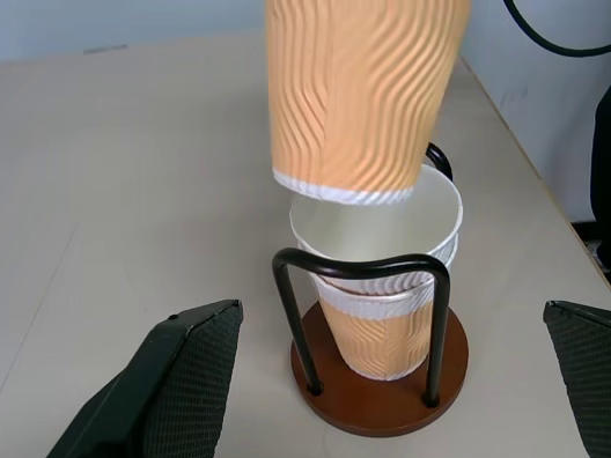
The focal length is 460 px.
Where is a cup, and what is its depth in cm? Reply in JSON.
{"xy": [359, 69], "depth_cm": 12.7}
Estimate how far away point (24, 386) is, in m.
0.283
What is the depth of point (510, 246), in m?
0.316
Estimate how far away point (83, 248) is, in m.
0.356
